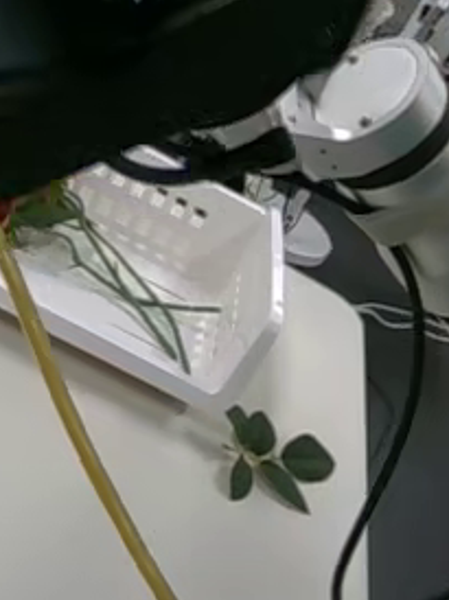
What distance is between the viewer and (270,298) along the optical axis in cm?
81.4

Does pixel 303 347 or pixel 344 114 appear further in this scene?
pixel 303 347

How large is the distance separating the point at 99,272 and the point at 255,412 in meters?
0.213

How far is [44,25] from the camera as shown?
13.8cm

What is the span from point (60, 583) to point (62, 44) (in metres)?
0.521

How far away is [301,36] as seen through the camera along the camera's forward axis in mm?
156

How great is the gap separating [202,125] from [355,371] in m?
0.897

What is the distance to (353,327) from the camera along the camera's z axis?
1.133m

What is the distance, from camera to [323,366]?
101.3 centimetres

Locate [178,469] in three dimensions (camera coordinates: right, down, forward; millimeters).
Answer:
(-40, 141, 751)

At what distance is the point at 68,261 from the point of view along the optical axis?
34.72 inches

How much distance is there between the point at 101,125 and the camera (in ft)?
0.559

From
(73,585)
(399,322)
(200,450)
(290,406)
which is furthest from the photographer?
(399,322)

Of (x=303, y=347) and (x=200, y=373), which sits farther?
(x=303, y=347)

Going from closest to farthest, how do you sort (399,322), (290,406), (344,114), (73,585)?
(344,114) < (73,585) < (290,406) < (399,322)

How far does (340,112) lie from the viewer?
371mm

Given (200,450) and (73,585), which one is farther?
(200,450)

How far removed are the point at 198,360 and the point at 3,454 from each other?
0.256 metres

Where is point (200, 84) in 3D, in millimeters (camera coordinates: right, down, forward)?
(-5, -42, 164)

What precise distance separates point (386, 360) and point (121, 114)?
272.5cm

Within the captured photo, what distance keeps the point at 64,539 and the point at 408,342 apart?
248.6 cm

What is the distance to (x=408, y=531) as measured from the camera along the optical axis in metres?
2.213

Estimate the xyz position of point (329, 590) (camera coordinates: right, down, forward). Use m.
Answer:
(0.083, 0.231, 0.737)
